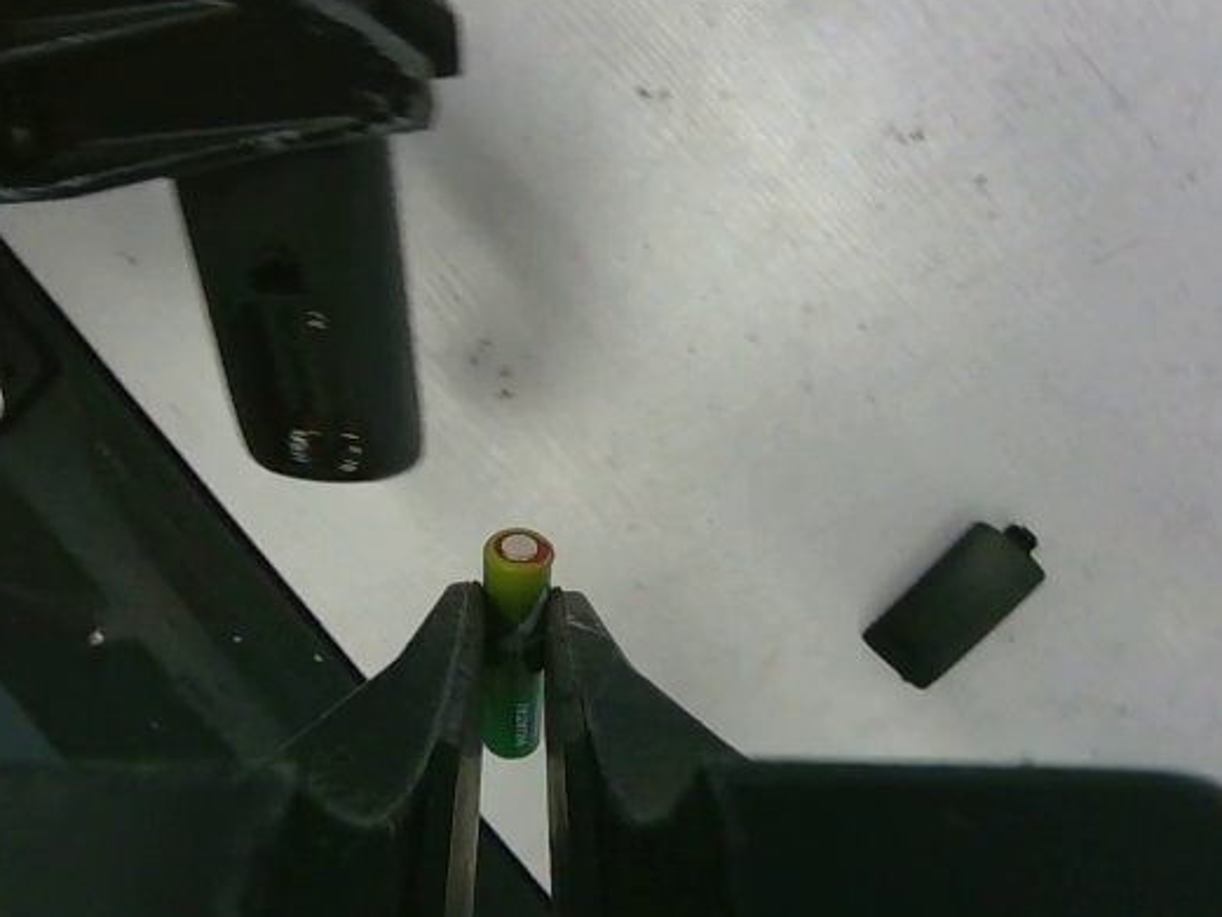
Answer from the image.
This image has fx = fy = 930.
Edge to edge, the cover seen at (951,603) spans 1.0 inches.
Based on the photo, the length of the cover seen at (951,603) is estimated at 2.4 inches.
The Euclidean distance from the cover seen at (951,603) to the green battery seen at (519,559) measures 8.3 inches.
